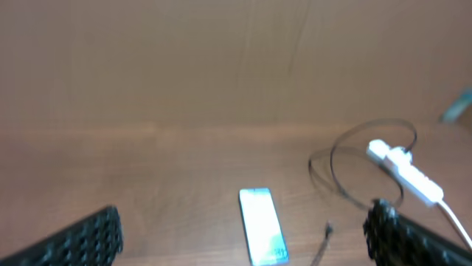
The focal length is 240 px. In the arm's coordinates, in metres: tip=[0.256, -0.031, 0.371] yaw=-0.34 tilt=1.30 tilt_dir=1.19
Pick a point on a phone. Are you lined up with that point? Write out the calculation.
Phone: pixel (264, 237)
Spot straight below the gripper: below the image
Error right in the image ≈ 0.115 m
Error up in the image ≈ 0.167 m
Image right, in the arm's axes = (cos(yaw), sin(yaw)) = (cos(-0.34), sin(-0.34)) = (0.943, -0.333)
Image up, in the arm's axes = (-sin(yaw), cos(yaw)) = (0.333, 0.943)
Move = error right × image right + error up × image up = 0.115 × (0.943, -0.333) + 0.167 × (0.333, 0.943) = (0.164, 0.119) m
Target = tip + move = (0.256, -0.031) + (0.164, 0.119) = (0.420, 0.088) m
Distance to move = √(0.164² + 0.119²) = 0.203 m
Lined up (within 0.02 m)? 0.203 ≥ 0.02, so no
